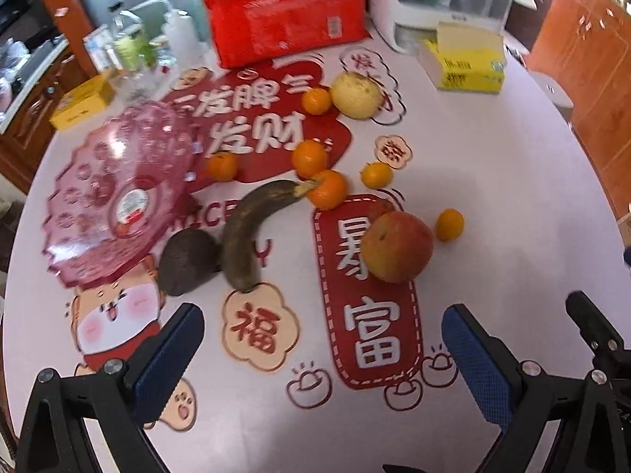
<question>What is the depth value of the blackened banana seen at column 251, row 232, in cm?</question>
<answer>30 cm</answer>
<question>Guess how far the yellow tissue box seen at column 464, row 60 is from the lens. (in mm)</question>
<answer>366 mm</answer>
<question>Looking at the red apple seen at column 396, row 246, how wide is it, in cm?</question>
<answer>7 cm</answer>
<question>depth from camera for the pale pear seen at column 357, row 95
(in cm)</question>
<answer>34 cm</answer>
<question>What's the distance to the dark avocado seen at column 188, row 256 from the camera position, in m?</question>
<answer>0.25 m</answer>
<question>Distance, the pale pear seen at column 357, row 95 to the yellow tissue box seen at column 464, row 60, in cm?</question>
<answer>22 cm</answer>
